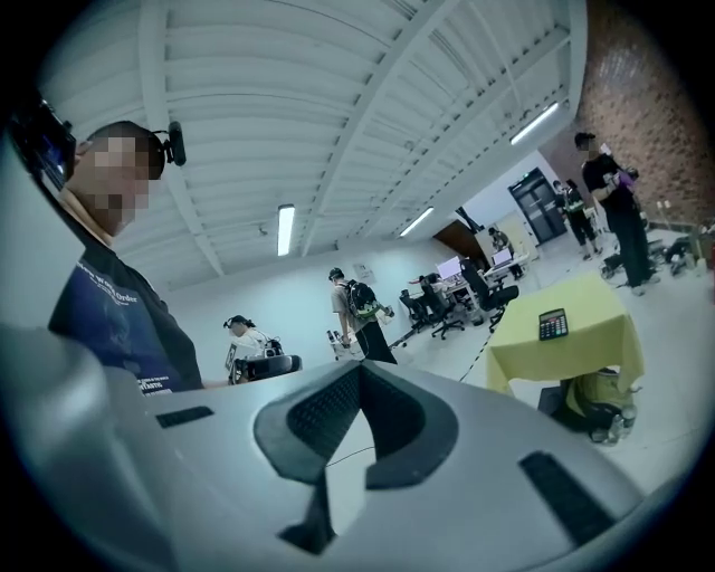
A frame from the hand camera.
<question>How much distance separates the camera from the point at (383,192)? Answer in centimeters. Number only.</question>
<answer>297.4</answer>
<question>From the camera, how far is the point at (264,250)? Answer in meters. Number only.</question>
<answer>3.071</answer>
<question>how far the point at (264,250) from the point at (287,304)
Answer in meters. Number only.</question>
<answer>1.173</answer>
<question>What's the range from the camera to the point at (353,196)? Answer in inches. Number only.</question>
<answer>107.7</answer>
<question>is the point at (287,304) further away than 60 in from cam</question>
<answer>yep</answer>
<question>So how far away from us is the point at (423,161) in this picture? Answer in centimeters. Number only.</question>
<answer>232.0</answer>
